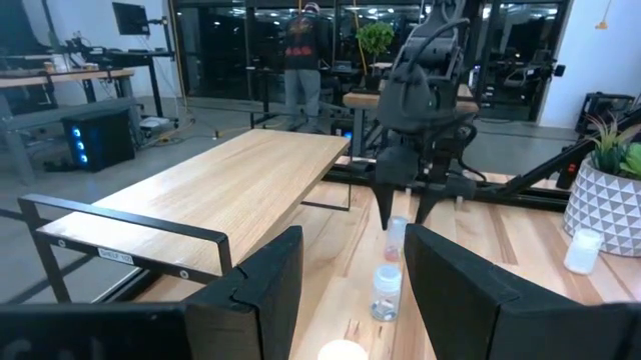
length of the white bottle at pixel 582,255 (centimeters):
7
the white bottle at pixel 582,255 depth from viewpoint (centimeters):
47
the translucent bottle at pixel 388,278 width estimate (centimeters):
3
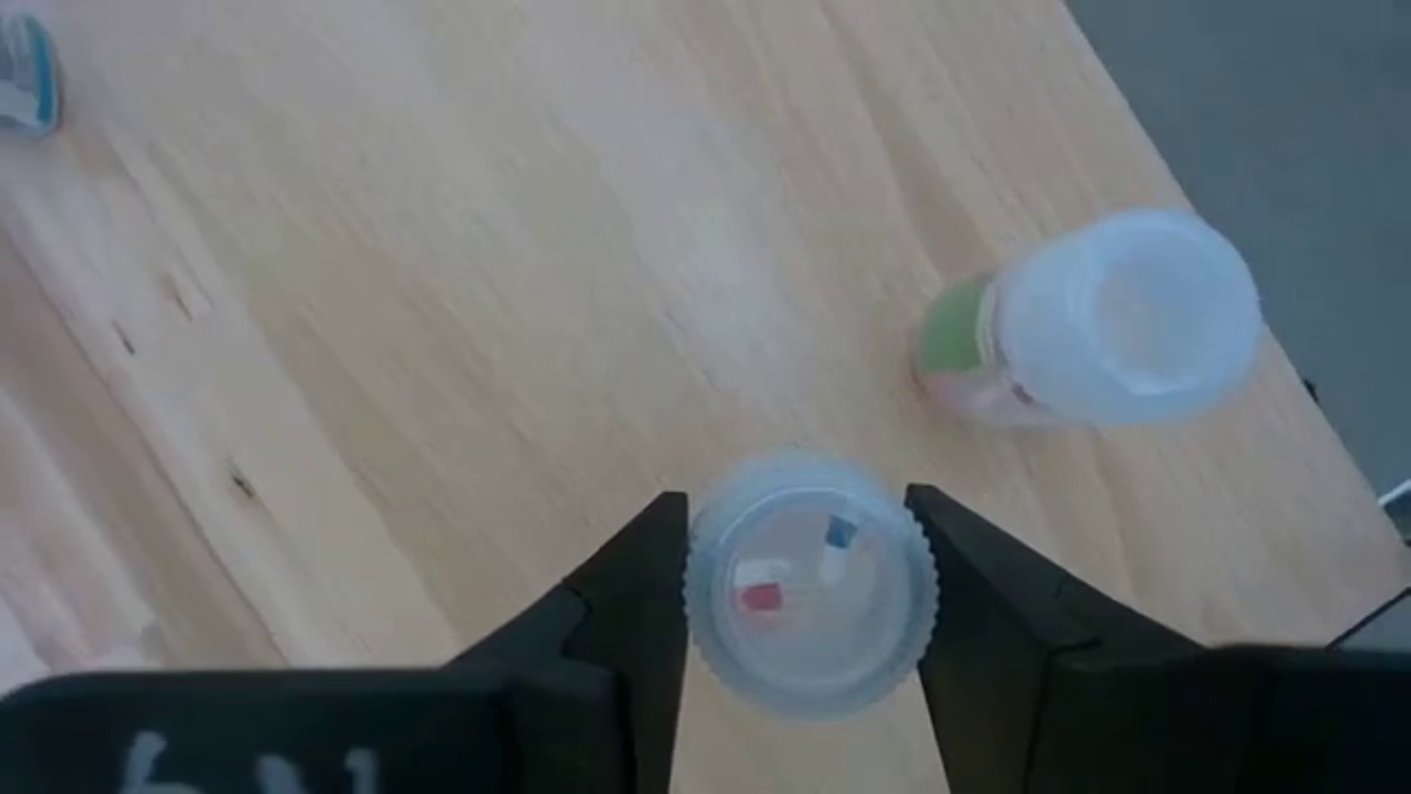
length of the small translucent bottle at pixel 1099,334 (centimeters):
6
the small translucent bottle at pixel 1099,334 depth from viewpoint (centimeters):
10
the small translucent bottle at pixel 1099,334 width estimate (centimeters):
3
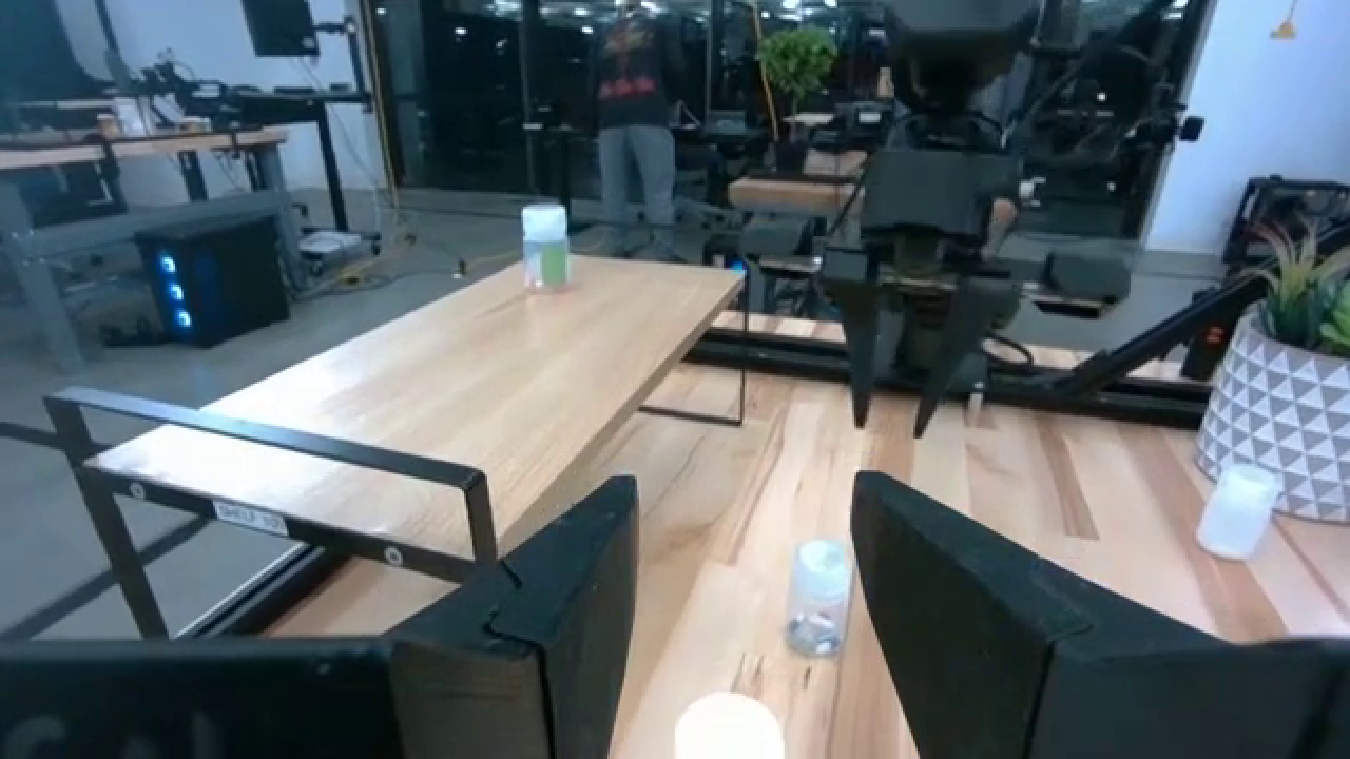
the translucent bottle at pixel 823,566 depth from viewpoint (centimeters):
37
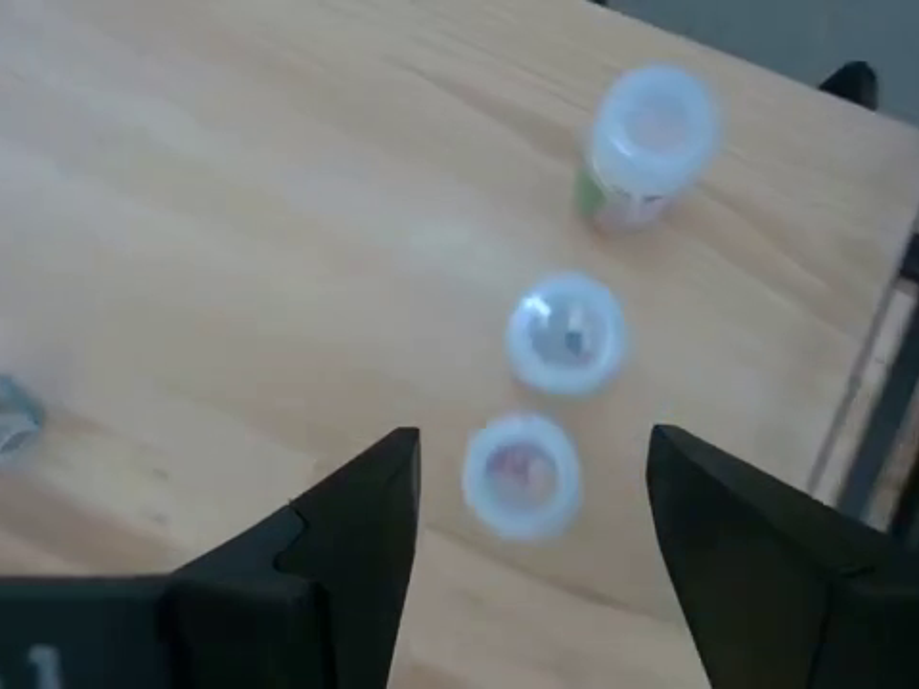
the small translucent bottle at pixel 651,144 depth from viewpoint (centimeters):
17
